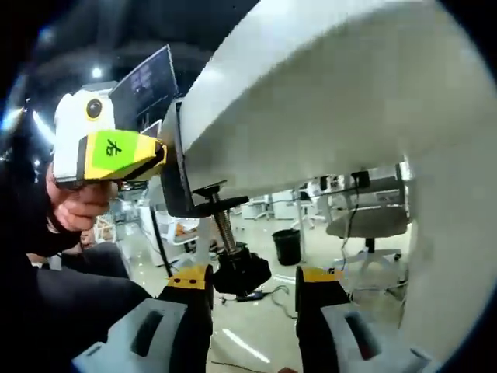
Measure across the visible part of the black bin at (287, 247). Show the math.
True size ~ 22.3 cm
Edge pixels: (275, 249), (300, 245)
Size in the image = sqrt((300 - 275)**2 + (249 - 245)**2) = 25 px
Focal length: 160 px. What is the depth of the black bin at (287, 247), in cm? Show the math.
Depth = focal length * true size / size in the image = 160 * 22.3 / 25 = 142.7 cm
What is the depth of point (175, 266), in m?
1.503
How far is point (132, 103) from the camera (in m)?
0.710
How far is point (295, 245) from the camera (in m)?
1.349
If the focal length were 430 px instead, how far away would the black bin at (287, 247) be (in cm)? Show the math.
Depth = focal length * true size / size in the image = 430 * 22.3 / 25 = 383.6 cm
